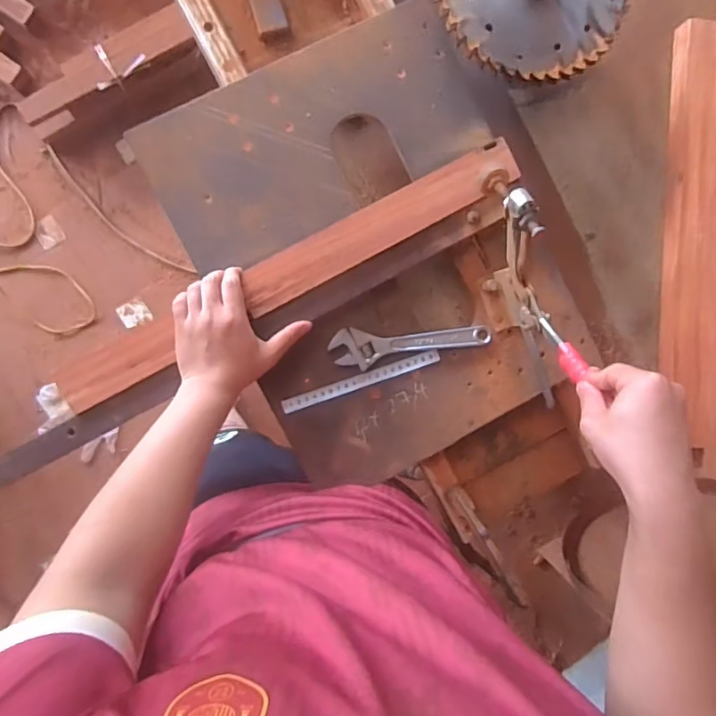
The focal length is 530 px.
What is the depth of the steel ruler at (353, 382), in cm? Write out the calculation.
Edge pixels: (282, 409), (438, 354)
True size across the view ≈ 20.2 cm
Size in pixels = √((438 - 282)² + (409 - 354)²) = 165 px
Distance from the camera = focal length · true size / size in pixels = 530 · 20.2 / 165 = 64.9 cm
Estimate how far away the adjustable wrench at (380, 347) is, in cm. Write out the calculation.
Edge pixels: (328, 343), (490, 342)
True size across the view ≈ 19.7 cm
Size in pixels = √((490 - 328)² + (343 - 342)²) = 162 px
Distance from the camera = focal length · true size / size in pixels = 530 · 19.7 / 162 = 64.5 cm
